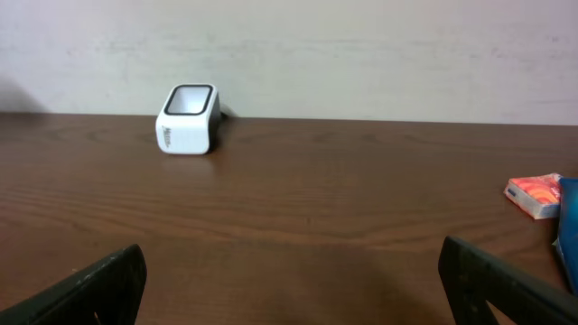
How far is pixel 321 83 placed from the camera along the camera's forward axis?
571 millimetres

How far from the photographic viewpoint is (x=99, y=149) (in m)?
0.51

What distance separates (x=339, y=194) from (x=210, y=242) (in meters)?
0.17

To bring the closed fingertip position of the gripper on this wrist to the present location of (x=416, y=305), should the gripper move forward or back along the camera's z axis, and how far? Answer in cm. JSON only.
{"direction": "forward", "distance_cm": 16.1}

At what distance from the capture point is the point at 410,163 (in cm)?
45.7

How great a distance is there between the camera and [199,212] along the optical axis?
36.8cm

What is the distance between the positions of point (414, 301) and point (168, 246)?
0.25m

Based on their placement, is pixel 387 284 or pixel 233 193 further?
pixel 233 193

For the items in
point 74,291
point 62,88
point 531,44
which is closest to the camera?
point 74,291

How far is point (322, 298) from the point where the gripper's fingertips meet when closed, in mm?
194

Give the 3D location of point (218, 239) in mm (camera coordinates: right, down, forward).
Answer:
(-76, 88, 328)

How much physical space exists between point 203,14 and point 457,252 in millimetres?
563

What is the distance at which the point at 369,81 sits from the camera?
56.2 centimetres

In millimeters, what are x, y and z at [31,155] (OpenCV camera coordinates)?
(-440, -10, 499)

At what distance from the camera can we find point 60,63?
1.971 ft

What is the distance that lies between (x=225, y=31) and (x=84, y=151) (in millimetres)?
329

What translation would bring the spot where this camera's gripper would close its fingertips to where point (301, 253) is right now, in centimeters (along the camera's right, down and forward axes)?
(1.6, 6.2, 21.5)

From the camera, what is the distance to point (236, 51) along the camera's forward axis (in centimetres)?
55.3

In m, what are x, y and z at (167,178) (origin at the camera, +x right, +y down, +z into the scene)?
(-0.176, 0.025, 0.433)

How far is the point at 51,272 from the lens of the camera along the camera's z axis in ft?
0.96

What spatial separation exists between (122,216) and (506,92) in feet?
2.23

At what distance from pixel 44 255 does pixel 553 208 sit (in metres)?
0.57

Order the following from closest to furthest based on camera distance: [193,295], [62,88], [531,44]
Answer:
1. [193,295]
2. [531,44]
3. [62,88]

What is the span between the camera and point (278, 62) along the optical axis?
55.7 centimetres

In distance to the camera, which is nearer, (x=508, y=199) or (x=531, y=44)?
(x=508, y=199)

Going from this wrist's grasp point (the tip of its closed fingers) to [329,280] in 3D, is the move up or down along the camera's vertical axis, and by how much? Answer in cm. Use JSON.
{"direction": "down", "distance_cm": 7.9}

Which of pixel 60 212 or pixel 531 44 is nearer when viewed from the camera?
pixel 60 212
